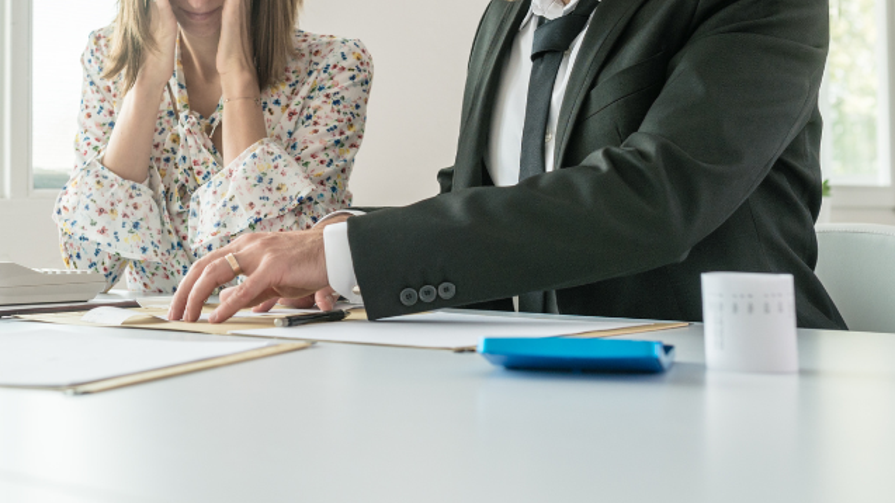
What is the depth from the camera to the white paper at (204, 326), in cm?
110.6
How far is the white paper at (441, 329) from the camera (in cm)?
100.2
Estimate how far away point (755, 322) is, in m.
0.738
